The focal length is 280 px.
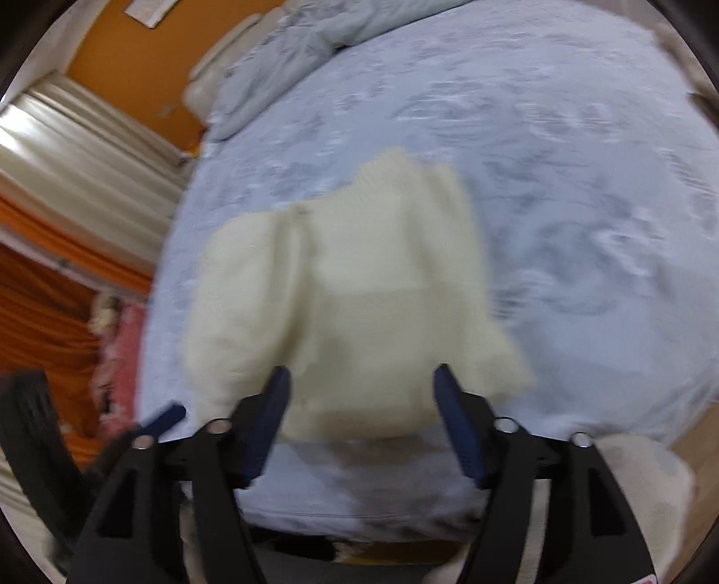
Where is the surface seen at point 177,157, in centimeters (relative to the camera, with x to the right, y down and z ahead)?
(-153.4, -121.2, 172.6)

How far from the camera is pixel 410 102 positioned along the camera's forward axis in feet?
1.09

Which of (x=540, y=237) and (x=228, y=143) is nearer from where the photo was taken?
(x=540, y=237)

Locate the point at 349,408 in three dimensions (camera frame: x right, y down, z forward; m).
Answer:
(-0.008, 0.075, 0.188)

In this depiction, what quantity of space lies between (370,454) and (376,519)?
5.8 centimetres

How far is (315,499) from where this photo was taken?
20.5 cm

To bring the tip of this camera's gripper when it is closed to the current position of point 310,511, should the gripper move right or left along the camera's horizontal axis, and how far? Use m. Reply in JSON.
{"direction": "left", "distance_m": 0.048}

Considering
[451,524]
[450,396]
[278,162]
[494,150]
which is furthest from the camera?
[278,162]

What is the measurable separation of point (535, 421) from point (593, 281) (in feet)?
0.34

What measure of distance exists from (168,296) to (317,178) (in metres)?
0.49

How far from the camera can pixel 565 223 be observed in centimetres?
16.8

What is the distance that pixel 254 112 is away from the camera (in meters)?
0.82

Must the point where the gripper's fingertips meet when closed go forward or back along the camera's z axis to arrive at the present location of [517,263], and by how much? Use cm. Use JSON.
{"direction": "forward", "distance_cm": 5.4}

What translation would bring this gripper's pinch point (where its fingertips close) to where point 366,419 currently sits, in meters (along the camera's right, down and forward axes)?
(0.003, 0.044, 0.053)

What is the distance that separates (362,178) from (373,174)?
0.01 metres

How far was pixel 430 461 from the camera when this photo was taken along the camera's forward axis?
0.17 m

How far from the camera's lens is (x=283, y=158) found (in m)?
0.49

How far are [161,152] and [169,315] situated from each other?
6.727ft

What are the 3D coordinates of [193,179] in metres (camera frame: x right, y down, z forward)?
(-0.751, -0.551, 0.998)

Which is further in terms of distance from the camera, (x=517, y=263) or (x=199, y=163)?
(x=199, y=163)

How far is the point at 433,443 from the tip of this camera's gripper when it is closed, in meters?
0.09

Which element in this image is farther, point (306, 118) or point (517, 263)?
point (306, 118)

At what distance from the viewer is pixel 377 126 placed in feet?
1.15

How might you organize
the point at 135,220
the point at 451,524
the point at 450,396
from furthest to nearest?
the point at 135,220, the point at 451,524, the point at 450,396

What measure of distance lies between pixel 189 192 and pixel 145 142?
141.7 centimetres

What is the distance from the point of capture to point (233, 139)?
0.87 m

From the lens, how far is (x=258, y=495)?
9.36 inches
